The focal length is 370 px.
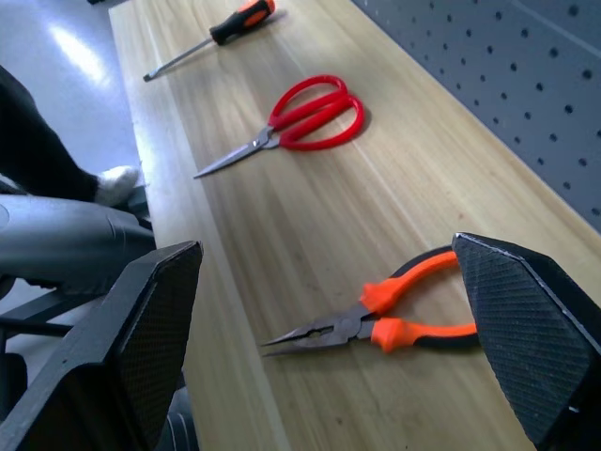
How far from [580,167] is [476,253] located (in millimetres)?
205

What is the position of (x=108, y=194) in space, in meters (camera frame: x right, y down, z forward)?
(-0.535, -0.088, 1.058)

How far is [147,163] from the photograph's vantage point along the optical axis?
0.37 metres

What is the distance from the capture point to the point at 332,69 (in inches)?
14.97

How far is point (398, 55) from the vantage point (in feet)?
1.22

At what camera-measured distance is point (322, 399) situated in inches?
8.81

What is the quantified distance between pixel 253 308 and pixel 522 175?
0.729ft

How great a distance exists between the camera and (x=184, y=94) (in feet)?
1.35

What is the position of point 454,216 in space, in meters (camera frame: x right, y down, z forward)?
(0.116, -0.006, 0.267)

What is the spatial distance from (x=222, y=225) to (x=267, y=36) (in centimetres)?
25.9

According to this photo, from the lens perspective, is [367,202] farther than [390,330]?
Yes

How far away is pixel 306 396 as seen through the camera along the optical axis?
22.7cm

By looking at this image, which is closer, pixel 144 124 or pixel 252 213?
pixel 252 213

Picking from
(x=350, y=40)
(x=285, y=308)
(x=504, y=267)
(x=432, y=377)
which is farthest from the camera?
(x=350, y=40)

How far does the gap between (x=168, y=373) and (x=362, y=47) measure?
0.39 meters

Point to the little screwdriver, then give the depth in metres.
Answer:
[228, 29], 0.440 metres

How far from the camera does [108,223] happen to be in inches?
17.38

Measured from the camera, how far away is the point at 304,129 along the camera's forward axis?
33.8 cm
